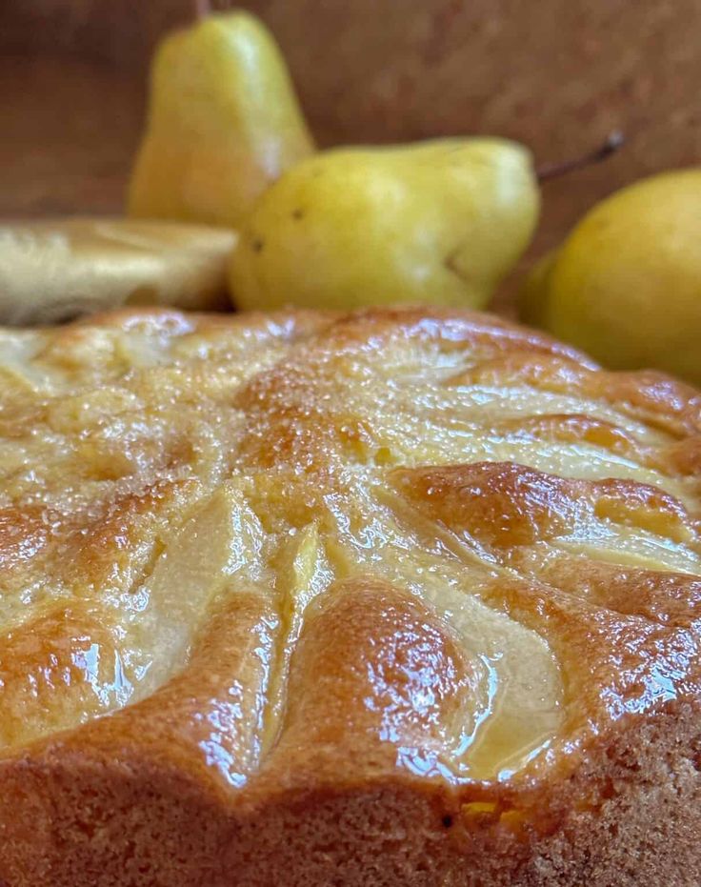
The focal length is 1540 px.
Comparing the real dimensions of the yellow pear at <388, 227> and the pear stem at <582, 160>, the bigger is the yellow pear.
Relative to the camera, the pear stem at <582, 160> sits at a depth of 18.2 in.
